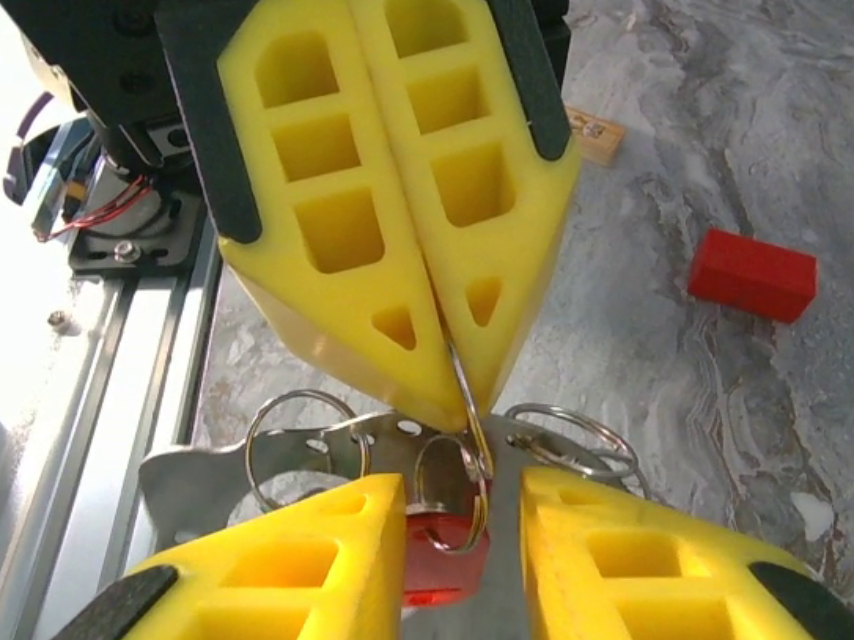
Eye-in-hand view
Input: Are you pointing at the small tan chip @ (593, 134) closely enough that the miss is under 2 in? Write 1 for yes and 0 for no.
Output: 0
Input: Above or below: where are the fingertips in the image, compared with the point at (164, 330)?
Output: below
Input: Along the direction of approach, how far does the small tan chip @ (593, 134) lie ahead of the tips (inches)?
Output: ~13.7 in
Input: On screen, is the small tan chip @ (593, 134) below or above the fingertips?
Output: above
